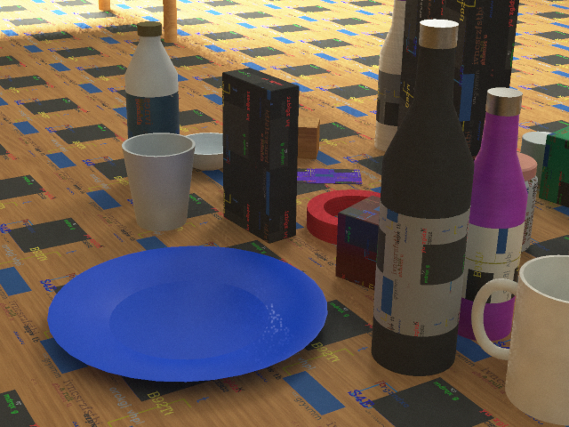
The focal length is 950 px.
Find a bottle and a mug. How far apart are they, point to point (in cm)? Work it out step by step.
Bottle: pixel (423, 220), depth ~ 77.3 cm
Mug: pixel (534, 337), depth ~ 75.5 cm
Difference across the image ~ 12.6 cm
Depth difference = 77.3 - 75.5 = 1.8 cm
Straight-line distance = sqrt(difference across the image**2 + depth difference**2) = sqrt(12.6**2 + 1.8**2) = 12.7 cm
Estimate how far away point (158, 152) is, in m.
1.14
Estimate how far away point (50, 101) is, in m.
1.57
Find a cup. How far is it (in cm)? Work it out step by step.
Position in the image: (159, 178)
Opposite edges: (158, 132), (158, 230)
Size in the image = 230 - 132 = 98 px
Actual size ~ 11.9 cm
Depth = focal length * actual size / size in the image = 950 * 11.9 / 98 = 115.4 cm
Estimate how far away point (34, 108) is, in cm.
154.0
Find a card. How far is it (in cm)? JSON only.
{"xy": [329, 176], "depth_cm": 127.3}
